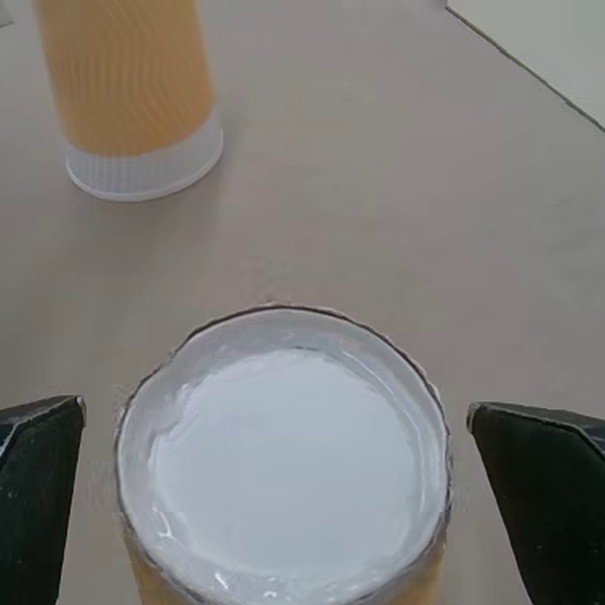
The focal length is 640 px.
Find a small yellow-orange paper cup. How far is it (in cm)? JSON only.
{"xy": [128, 60], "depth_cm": 22.7}
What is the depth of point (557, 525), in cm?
8.0
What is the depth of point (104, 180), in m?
0.253
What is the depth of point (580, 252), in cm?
21.7
